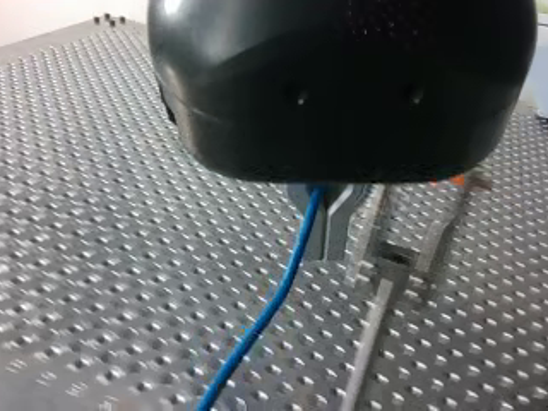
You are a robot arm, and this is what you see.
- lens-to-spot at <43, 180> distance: 17.8 in
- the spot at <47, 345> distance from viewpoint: 11.8 in
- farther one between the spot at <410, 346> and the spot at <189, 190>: the spot at <189, 190>
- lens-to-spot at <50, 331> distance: 12.2 in
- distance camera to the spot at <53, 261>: 14.3 in
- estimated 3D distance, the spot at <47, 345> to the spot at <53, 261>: 3.1 in
